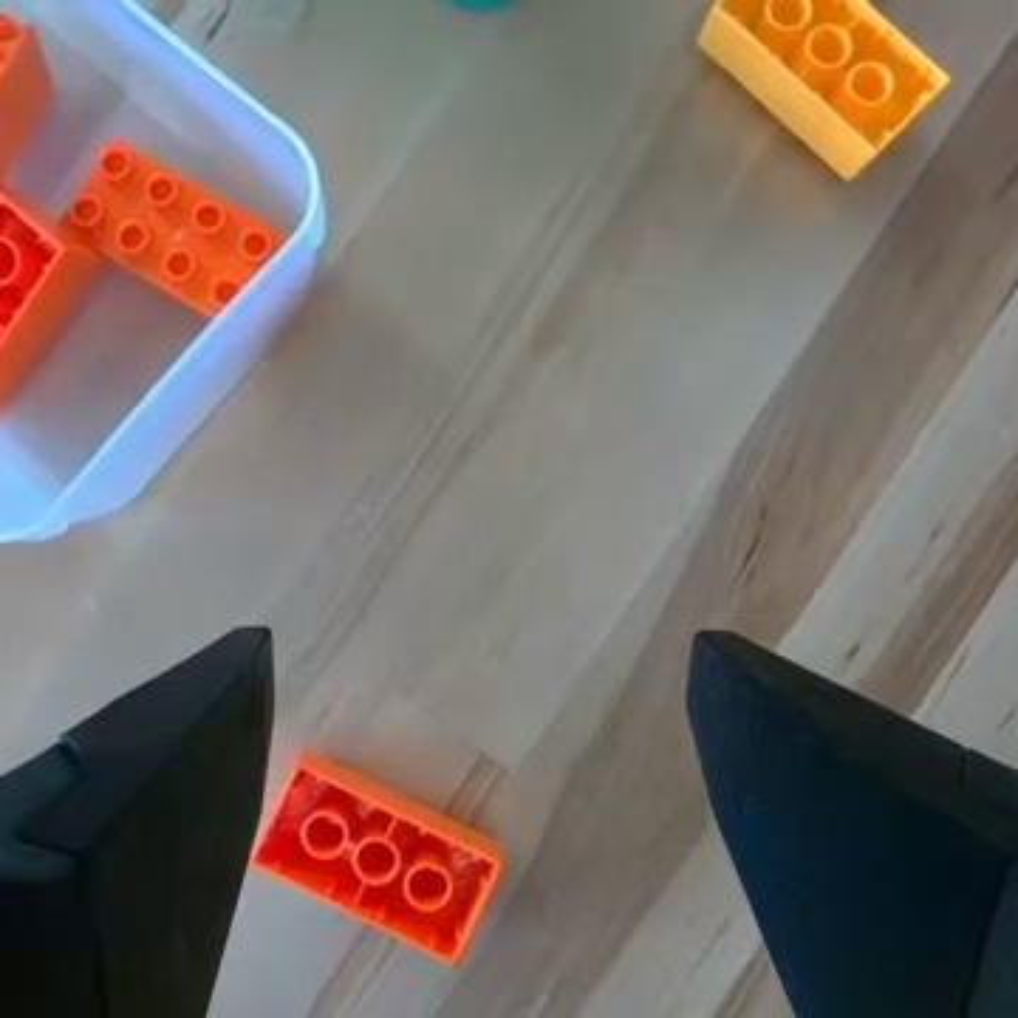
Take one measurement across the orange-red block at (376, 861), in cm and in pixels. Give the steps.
Actual size: about 3.5 cm
Endpoints: (351, 912), (407, 798)
Size in pixels = sqrt((407 - 351)^2 + (912 - 798)^2) = 127 px
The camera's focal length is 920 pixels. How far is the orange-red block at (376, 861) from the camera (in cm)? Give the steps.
Distance from the camera = focal length * actual size / size in pixels = 920 * 3.5 / 127 = 25.4 cm
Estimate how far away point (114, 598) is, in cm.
28.3
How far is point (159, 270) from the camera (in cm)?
26.7
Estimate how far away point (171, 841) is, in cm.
7.2
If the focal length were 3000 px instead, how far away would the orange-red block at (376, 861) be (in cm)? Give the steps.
Distance from the camera = focal length * actual size / size in pixels = 3000 * 3.5 / 127 = 82.7 cm
